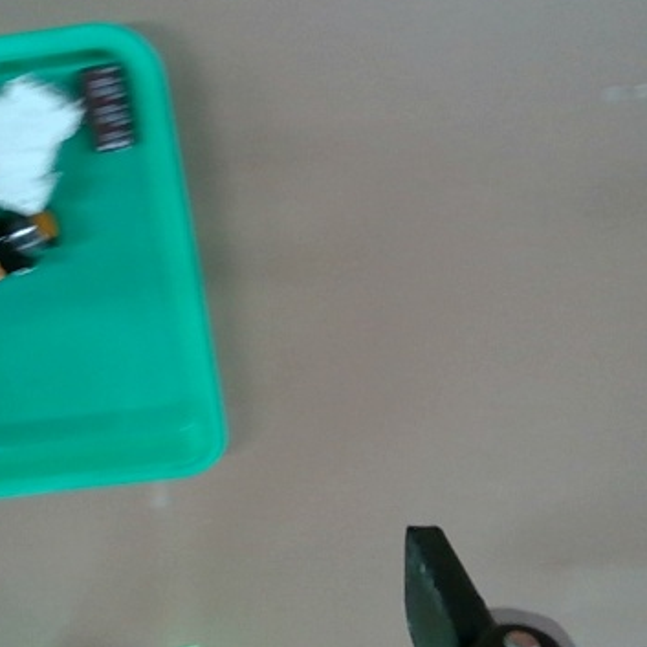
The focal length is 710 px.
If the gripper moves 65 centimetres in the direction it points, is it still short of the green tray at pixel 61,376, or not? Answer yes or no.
no
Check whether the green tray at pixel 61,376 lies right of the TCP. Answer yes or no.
no
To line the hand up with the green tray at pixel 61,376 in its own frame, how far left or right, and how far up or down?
left: 13.0 centimetres; down: 4.9 centimetres
